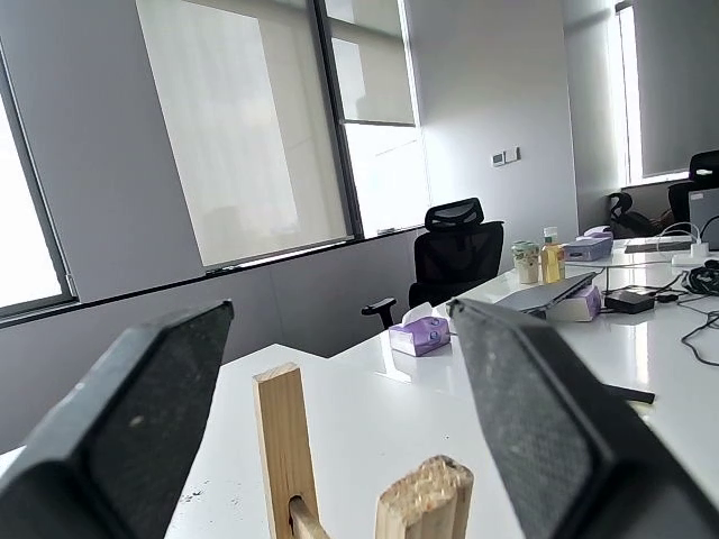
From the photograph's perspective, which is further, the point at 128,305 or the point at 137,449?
the point at 128,305

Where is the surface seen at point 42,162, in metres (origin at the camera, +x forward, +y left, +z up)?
(1.190, 1.082, 0.445)

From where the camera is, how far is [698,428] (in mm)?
422

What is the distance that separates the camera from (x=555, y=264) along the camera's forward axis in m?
1.109

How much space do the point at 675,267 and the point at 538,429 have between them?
138.3 cm

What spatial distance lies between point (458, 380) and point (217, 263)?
53.38 inches

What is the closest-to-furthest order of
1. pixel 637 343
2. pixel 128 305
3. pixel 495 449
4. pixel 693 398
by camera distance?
pixel 495 449 < pixel 693 398 < pixel 637 343 < pixel 128 305

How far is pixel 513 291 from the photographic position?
114.4cm

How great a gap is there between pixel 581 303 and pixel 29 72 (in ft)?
6.165

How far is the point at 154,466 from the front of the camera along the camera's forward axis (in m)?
0.066

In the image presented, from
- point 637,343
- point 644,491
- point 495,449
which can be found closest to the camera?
point 644,491

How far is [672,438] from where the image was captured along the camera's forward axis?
16.29 inches

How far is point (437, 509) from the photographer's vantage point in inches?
4.70

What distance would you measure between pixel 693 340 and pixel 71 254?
5.815ft

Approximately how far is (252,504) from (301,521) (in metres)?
0.348

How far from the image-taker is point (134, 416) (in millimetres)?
61

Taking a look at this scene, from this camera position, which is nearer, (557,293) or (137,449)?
(137,449)

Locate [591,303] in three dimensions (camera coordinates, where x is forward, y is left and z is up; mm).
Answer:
(814, -575, -37)

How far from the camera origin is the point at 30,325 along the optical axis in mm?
1146

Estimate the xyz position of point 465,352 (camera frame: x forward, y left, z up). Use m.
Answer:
(0.092, -0.031, -0.017)

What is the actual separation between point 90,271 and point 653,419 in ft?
5.298

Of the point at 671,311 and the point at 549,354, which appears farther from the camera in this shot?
the point at 671,311

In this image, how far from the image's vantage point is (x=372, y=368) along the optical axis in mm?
773
